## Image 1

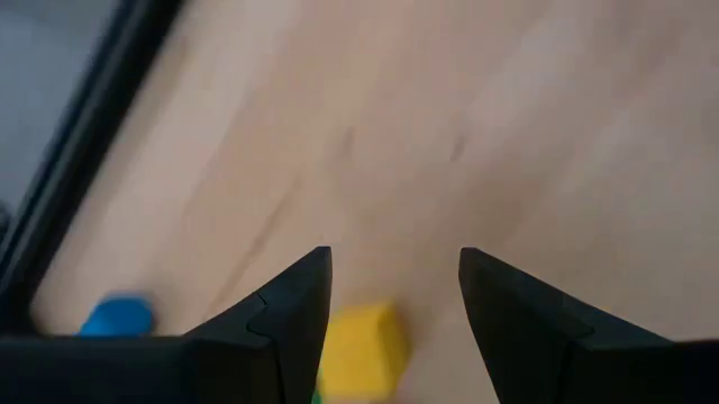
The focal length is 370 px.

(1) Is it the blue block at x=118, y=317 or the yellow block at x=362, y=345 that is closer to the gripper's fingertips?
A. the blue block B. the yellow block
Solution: B
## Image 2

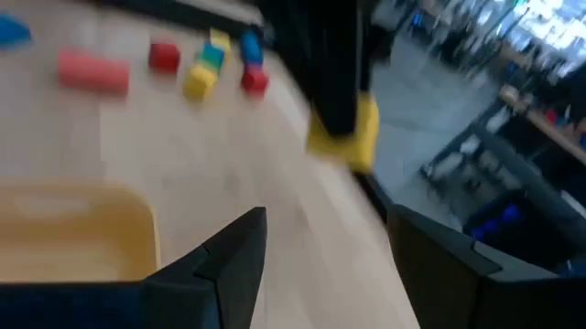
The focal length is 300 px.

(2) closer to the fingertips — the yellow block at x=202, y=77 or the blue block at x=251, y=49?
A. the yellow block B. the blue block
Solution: A
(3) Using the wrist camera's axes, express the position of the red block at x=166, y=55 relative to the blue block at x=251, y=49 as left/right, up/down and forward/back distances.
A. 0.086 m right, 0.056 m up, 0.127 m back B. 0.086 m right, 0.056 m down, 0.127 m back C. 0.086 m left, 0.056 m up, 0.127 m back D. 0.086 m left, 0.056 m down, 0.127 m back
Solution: D
